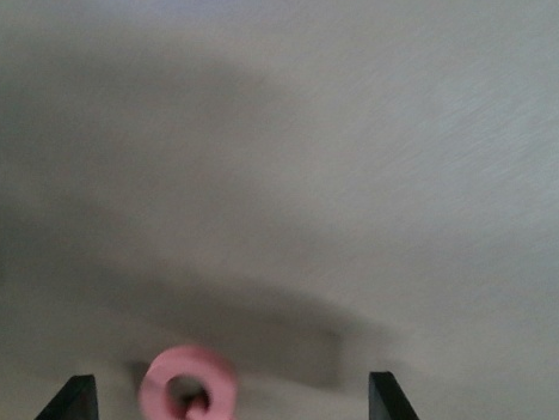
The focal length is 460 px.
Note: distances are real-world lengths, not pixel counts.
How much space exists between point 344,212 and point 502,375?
0.268 ft

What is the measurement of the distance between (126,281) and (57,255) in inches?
1.00

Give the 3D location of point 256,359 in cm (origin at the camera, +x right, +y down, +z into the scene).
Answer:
(-0.8, 5.3, 16.4)

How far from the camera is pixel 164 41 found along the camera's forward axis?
0.472 ft

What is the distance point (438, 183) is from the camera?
0.496ft

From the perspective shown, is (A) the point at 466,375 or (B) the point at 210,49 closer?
(B) the point at 210,49

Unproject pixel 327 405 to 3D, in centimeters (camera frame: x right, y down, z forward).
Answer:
(1.7, 7.1, 16.8)

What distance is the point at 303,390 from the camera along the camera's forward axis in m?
0.167

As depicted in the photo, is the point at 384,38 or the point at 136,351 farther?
the point at 136,351

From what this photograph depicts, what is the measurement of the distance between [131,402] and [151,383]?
0.018m

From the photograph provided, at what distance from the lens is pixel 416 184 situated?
0.496 feet

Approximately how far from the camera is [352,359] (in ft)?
0.537

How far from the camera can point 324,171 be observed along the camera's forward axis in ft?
0.495

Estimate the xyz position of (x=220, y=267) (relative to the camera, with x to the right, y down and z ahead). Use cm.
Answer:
(-2.0, 2.0, 15.8)

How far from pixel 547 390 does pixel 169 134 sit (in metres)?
0.159

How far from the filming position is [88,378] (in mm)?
142

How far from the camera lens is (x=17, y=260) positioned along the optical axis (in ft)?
0.519

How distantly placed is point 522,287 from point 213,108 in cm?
11.9

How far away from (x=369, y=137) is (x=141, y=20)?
80mm

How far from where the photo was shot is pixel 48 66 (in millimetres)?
146
